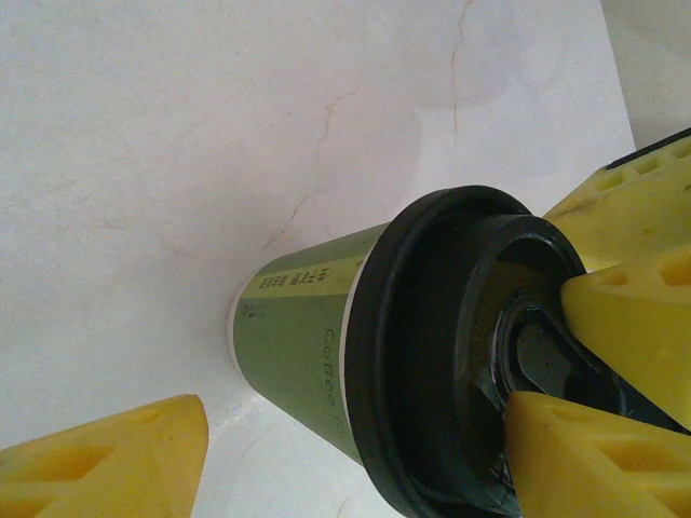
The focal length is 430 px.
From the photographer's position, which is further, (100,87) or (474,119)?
(474,119)

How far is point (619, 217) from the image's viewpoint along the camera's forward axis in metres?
0.142

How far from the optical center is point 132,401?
15.6 centimetres

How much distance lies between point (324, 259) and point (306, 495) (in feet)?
0.437

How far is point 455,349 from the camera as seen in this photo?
0.270 feet

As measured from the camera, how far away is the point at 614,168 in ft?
0.497

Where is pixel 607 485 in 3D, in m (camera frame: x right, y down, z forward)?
(0.036, 0.031, 0.058)

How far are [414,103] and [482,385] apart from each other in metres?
0.209

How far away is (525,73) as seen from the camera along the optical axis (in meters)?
0.341

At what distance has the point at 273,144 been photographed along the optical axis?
197 mm

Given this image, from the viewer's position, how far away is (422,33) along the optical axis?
0.266m

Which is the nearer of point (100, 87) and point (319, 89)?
point (100, 87)

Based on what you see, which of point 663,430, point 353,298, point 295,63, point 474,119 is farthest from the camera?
point 474,119

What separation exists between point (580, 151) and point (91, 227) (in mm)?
406

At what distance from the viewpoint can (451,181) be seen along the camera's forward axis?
276 millimetres

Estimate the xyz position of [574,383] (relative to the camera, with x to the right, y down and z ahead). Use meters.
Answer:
(0.058, 0.032, 0.107)

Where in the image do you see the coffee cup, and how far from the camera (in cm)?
(292, 324), 12.1 cm

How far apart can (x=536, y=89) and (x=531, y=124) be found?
3.4 cm
